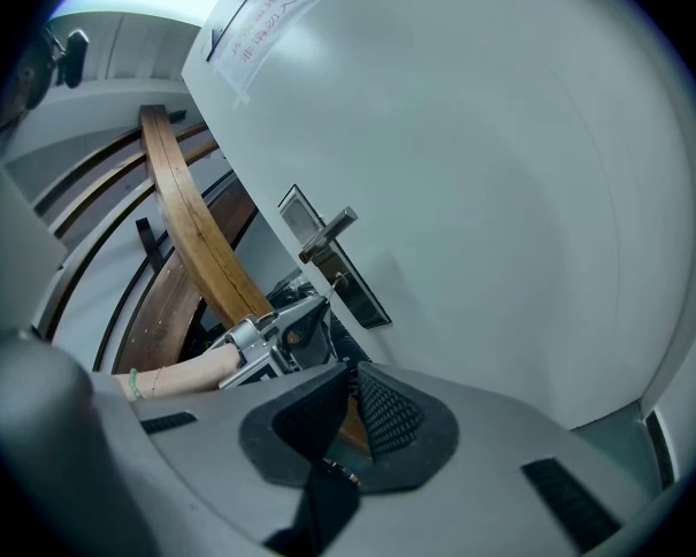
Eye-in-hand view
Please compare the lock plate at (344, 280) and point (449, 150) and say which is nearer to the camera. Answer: Point (449, 150) is closer to the camera.
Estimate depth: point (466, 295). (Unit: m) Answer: The depth is 0.256 m.
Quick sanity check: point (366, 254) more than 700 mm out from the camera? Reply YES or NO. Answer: NO
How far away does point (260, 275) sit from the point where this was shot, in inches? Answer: About 87.5 in from the camera.
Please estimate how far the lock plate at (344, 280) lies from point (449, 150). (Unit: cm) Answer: I get 28.1 cm.
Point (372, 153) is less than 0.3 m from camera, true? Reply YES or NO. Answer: YES
